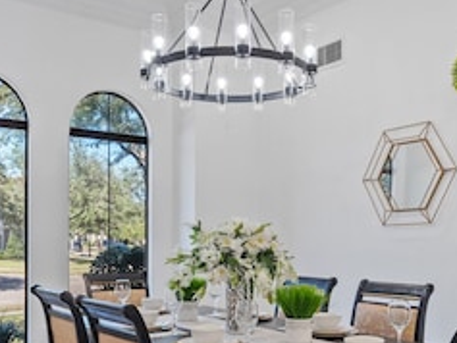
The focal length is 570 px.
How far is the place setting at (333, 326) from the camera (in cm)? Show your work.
Edges: (312, 329), (354, 329)
True span ≈ 20.8 cm
Span in the image = 354 - 312 = 42 px
Distance = focal length * true span / span in the image = 570 * 20.8 / 42 = 282.3 cm
